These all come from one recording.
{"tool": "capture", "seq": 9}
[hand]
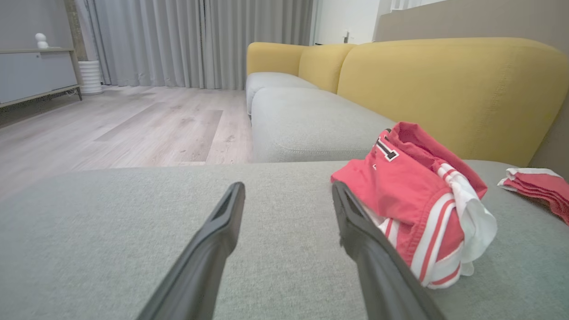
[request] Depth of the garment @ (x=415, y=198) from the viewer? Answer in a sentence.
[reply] Relative to the camera, the garment @ (x=415, y=198) sits at a depth of 0.20 metres.
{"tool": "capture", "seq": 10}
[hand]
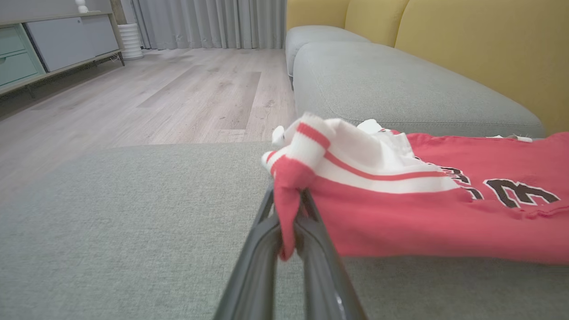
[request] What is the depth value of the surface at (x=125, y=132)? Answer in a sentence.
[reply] The distance from the camera to the surface at (x=125, y=132) is 1.13 metres.
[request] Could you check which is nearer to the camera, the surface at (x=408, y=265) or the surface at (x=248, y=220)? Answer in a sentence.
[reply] In the comparison between the surface at (x=408, y=265) and the surface at (x=248, y=220), the closer to the camera is the surface at (x=408, y=265).
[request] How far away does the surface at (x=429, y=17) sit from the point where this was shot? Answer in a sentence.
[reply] In camera coordinates, the surface at (x=429, y=17) has a depth of 1.05 metres.
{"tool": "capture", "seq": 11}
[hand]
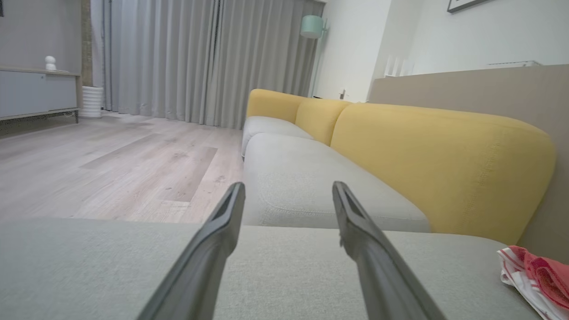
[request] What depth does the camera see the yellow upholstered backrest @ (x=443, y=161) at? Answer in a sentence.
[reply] In camera coordinates, the yellow upholstered backrest @ (x=443, y=161) has a depth of 0.72 metres.
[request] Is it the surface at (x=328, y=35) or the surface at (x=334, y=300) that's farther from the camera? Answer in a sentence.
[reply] In terms of distance to the camera, between the surface at (x=328, y=35) and the surface at (x=334, y=300) the larger belongs to the surface at (x=328, y=35).
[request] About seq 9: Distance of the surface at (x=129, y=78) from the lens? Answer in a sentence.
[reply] Looking through the camera, the surface at (x=129, y=78) is about 3.23 metres away.
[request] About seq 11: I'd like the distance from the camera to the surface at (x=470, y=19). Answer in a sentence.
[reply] Along the camera's viewing axis, the surface at (x=470, y=19) is 1.32 metres out.
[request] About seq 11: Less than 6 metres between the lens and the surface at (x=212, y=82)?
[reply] yes
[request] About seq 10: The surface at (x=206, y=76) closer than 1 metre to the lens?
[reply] no
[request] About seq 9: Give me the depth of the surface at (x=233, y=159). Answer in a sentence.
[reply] From where the picture was taken, the surface at (x=233, y=159) is about 1.28 metres away.
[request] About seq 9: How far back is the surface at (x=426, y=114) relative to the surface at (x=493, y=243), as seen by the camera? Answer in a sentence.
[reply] The distance from the camera to the surface at (x=426, y=114) exceeds that to the surface at (x=493, y=243) by 0.57 metres.
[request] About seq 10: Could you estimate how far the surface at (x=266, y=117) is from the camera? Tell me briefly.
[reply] The depth of the surface at (x=266, y=117) is 1.30 metres.
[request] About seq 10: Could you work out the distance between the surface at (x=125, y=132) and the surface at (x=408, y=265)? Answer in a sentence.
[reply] As the crow flies, the surface at (x=125, y=132) to the surface at (x=408, y=265) is 1.34 metres.
